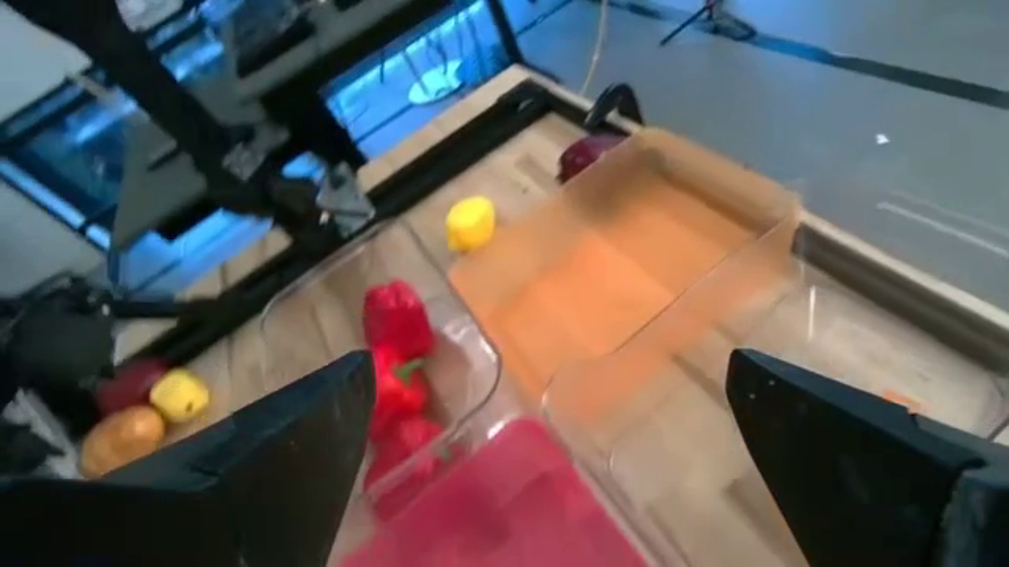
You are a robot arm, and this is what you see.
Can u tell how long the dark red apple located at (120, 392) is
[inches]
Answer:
3.2 in
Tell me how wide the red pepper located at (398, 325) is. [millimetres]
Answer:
60 mm
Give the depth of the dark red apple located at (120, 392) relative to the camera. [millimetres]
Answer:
586 mm
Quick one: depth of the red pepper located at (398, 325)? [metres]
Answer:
0.469 m
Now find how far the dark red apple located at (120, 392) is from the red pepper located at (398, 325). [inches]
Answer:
14.9 in
